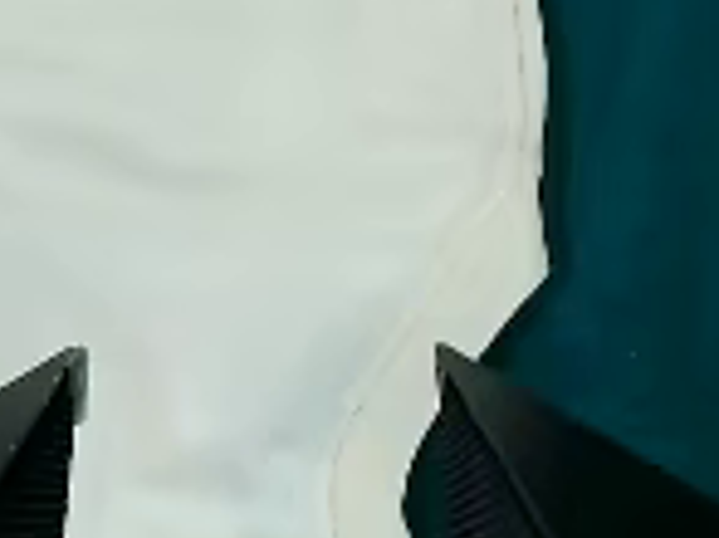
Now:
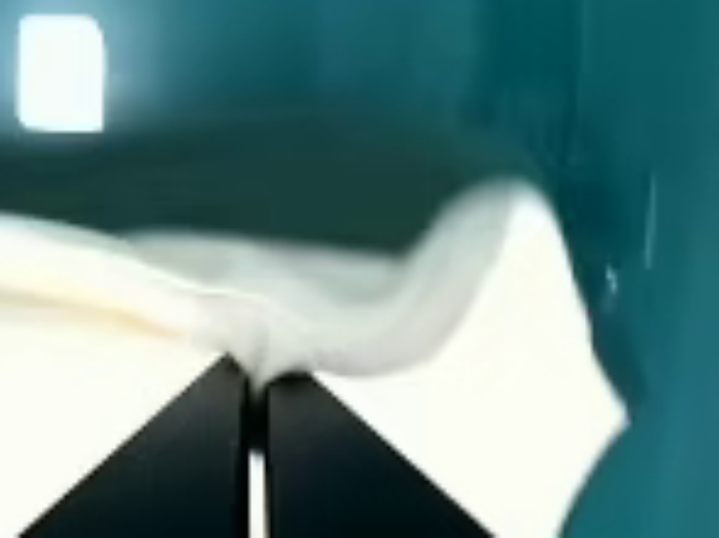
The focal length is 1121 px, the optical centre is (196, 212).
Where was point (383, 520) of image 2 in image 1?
on the gripper
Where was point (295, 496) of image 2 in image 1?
on the gripper
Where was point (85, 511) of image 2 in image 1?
on the gripper
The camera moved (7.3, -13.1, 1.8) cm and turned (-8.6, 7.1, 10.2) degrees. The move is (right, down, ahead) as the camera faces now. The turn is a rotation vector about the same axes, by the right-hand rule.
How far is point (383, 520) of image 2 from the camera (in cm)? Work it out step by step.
Match in image 1: it moves with the camera, so can't triangulate
Depth ≈ 11.3 cm
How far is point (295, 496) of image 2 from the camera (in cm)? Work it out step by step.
Match in image 1: it moves with the camera, so can't triangulate
Depth ≈ 12.8 cm
